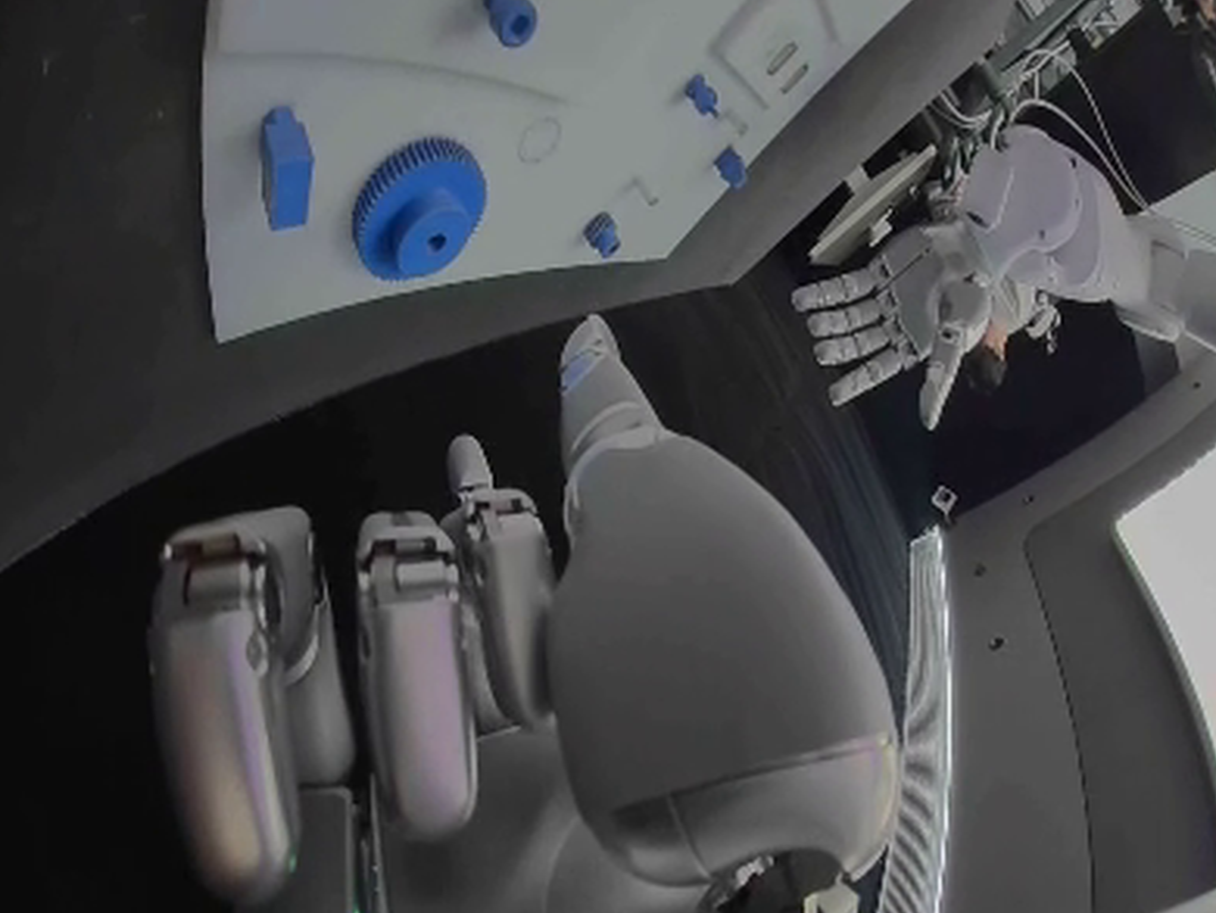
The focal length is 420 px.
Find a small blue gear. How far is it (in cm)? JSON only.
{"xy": [425, 200], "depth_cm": 15.2}
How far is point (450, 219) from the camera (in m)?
0.163
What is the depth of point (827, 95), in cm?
29.7
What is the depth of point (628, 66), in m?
0.161
